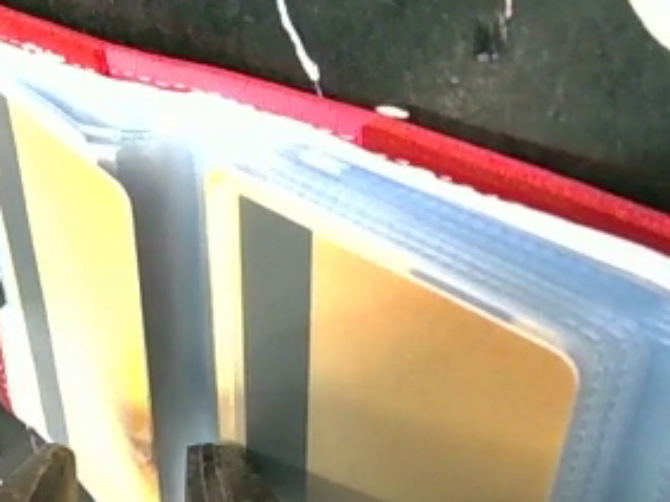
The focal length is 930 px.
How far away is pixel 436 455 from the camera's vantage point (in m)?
0.112

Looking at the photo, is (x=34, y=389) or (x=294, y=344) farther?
(x=34, y=389)

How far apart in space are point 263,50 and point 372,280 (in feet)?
0.115

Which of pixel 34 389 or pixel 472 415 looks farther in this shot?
pixel 34 389

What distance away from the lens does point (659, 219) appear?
9.6 cm

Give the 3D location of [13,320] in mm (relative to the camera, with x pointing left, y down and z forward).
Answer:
(65, 14, 182)

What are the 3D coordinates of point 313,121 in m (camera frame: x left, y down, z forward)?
(0.003, -0.016, 0.118)

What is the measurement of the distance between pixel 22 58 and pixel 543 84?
0.273ft

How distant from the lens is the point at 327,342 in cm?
11.8

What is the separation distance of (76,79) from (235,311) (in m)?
0.043

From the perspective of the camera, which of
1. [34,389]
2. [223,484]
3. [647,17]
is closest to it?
[647,17]

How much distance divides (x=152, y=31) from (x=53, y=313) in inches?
2.27

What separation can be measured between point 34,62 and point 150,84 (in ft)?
0.080

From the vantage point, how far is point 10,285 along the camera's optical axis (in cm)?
17.6

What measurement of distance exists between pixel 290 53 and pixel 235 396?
0.165 feet

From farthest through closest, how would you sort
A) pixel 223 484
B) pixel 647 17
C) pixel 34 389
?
pixel 34 389 > pixel 223 484 > pixel 647 17

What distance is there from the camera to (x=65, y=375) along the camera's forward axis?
0.171 m

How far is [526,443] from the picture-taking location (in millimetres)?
101

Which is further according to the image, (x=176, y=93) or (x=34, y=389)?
(x=34, y=389)

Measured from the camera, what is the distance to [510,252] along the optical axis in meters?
0.100

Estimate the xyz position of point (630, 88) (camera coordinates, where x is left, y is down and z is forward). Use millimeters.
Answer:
(-27, -15, 95)

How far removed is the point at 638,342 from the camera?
9.0cm

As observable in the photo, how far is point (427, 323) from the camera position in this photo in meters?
0.104
